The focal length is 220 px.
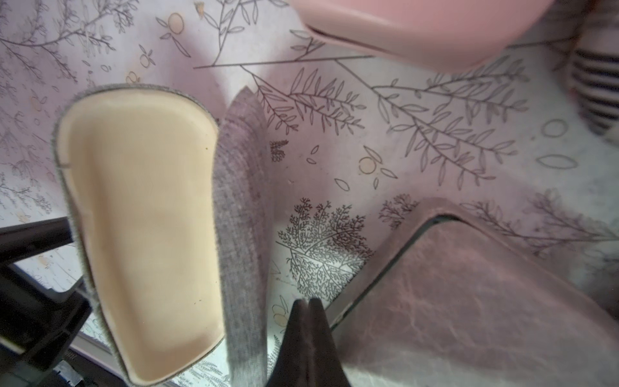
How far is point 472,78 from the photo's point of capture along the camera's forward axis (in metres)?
0.08

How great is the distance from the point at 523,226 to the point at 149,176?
157mm

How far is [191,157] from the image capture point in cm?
9.8

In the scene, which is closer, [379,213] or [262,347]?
[262,347]

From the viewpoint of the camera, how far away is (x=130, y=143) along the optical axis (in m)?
0.09

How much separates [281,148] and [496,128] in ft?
0.29

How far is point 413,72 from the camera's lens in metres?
0.08

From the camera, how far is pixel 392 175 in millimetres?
98

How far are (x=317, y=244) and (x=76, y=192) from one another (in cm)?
10.2

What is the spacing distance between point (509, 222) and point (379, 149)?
60mm

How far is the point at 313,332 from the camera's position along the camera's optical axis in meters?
0.07

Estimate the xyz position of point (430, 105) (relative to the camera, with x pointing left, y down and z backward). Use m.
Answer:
(-0.049, -0.032, -0.086)

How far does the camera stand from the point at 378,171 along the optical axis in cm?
9.9

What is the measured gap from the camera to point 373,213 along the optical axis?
0.348 ft

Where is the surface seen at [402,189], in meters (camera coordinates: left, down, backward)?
(-0.044, -0.001, -0.099)
